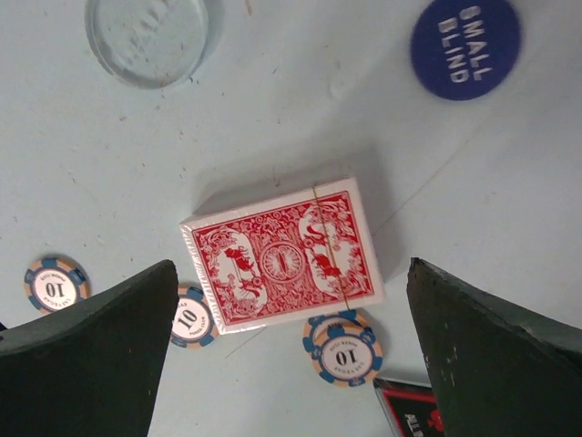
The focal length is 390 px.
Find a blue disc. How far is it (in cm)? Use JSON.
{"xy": [464, 41], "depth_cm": 17.2}
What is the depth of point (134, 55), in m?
0.190
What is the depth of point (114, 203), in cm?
21.6
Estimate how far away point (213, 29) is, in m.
0.185
